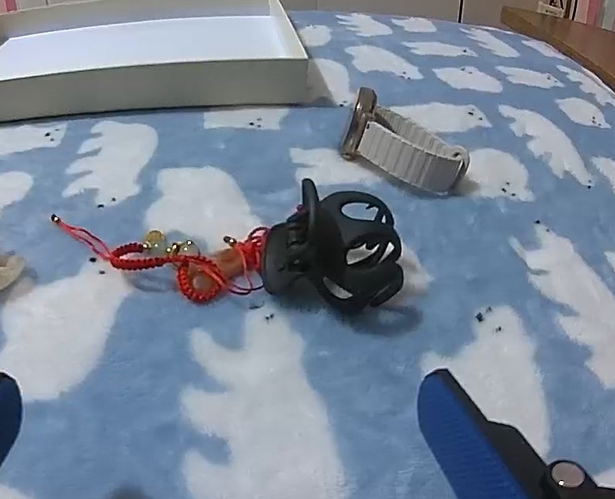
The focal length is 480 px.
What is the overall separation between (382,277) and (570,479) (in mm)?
111

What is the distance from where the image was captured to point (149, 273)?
0.20m

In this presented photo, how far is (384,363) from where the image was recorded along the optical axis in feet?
0.57

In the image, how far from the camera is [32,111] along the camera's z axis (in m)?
0.29

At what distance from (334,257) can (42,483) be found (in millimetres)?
126

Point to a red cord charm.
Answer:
[190, 264]

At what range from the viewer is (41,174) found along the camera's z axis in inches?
9.65

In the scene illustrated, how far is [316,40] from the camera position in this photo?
435mm

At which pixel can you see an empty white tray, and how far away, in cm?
(100, 99), 29.4 cm

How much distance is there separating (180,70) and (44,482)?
0.26 meters

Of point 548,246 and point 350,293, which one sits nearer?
point 350,293

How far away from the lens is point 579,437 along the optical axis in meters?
0.15

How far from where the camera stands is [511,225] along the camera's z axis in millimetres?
241

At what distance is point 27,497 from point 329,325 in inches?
4.94

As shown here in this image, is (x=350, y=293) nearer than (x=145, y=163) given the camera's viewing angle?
Yes

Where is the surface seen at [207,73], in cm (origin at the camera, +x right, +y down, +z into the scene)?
(-6.4, -11.7, 29.8)

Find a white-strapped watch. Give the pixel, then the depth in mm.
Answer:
(406, 149), 243 mm

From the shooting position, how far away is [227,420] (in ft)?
0.49

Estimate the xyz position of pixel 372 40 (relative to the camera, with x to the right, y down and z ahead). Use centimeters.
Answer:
(7.1, -20.4, 44.1)

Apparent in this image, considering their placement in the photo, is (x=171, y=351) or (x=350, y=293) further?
(x=350, y=293)
